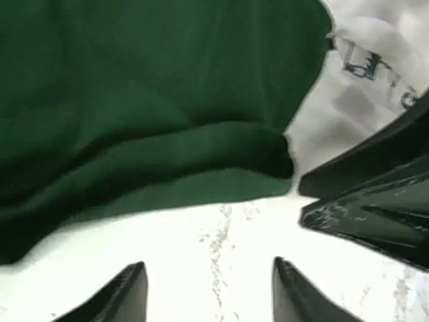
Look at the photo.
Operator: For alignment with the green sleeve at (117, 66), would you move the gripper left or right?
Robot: left
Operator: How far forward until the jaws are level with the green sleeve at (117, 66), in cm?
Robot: 11.2 cm
